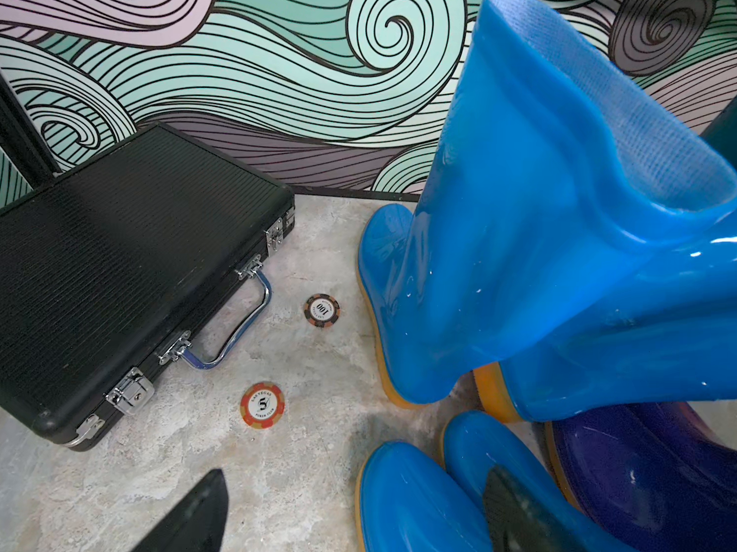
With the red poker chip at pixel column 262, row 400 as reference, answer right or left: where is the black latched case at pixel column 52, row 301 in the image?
Left.
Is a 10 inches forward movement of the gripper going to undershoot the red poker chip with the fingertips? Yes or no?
No.
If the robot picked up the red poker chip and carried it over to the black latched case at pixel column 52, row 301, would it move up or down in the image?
Up.
